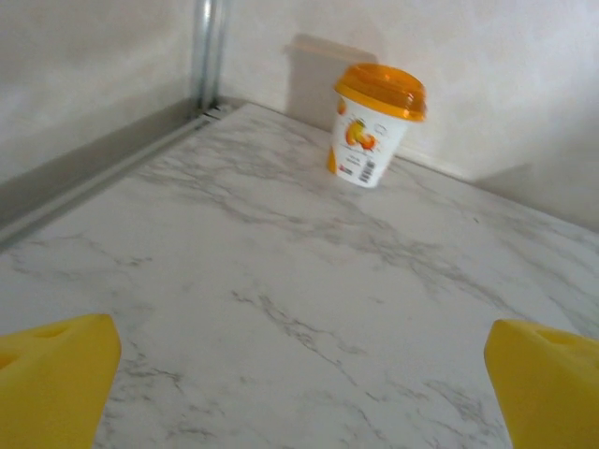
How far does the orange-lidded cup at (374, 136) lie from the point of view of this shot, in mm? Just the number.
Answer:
369
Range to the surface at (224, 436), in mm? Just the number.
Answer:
183
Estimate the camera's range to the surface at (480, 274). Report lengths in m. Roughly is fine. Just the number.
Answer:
0.34
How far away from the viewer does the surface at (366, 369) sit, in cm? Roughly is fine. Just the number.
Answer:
23
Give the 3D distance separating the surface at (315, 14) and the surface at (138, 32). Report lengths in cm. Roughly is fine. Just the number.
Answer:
21
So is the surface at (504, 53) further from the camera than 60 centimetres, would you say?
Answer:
no
